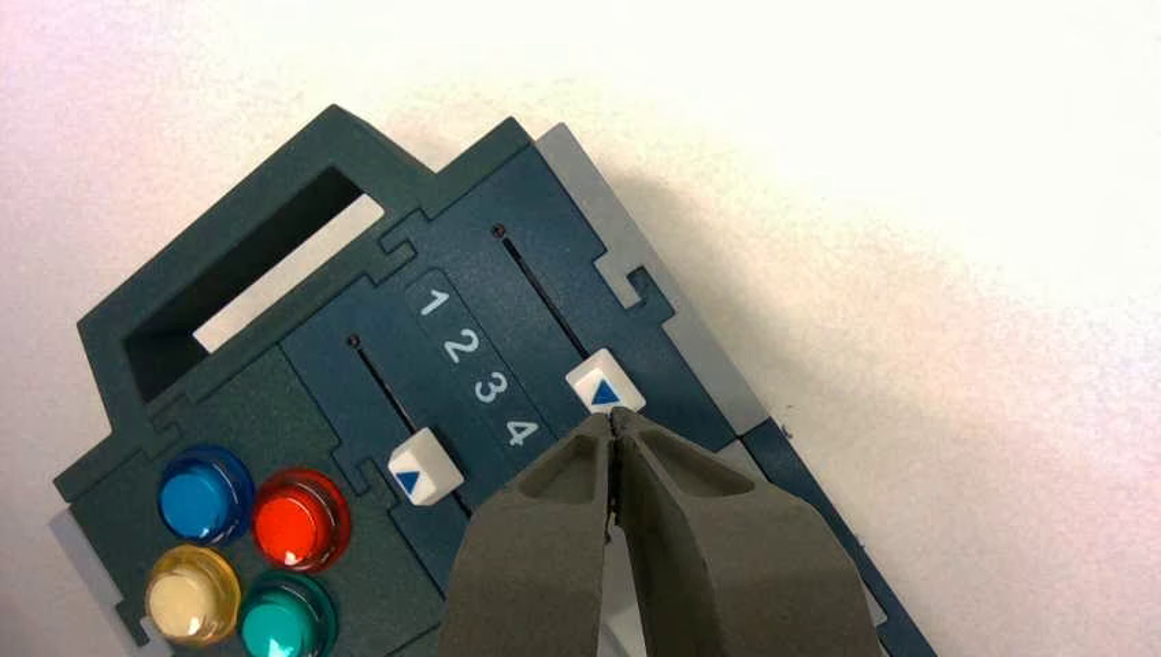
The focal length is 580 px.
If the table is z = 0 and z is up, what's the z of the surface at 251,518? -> 3.7 inches.
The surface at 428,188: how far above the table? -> 3.4 inches.
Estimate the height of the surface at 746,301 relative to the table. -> 0.0 inches.
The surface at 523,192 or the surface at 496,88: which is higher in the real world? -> The surface at 523,192.
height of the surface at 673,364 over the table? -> 3.4 inches.
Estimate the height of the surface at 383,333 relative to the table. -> 3.5 inches.
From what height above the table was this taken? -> 9.8 inches.
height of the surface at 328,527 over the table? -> 3.7 inches.
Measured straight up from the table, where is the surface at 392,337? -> 3.5 inches.
